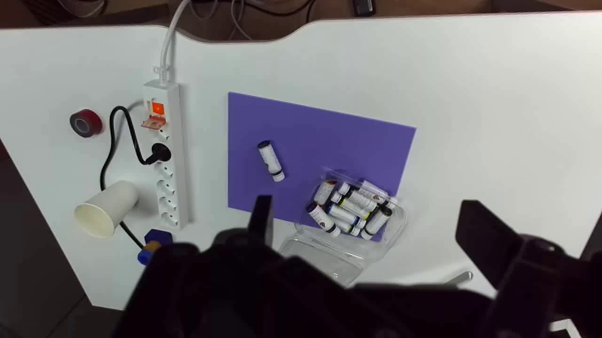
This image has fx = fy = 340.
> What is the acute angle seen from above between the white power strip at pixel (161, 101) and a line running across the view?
84°
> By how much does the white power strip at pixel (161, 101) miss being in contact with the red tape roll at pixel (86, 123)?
13 cm
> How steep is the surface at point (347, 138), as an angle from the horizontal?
2°
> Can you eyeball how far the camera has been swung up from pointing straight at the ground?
34°
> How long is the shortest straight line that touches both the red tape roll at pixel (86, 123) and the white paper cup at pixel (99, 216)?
12 cm
